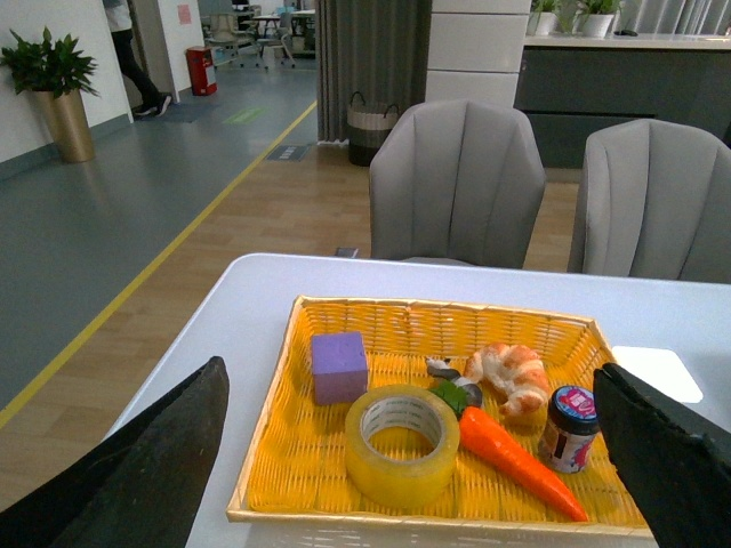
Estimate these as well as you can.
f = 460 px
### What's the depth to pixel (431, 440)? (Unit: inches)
18.5 in

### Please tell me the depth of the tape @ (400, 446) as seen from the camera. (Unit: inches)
18.8 in

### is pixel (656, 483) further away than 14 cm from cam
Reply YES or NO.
NO

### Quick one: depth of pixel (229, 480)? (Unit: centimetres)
44.6 cm

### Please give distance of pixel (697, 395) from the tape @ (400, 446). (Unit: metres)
0.374 m

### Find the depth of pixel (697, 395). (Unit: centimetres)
54.7 cm

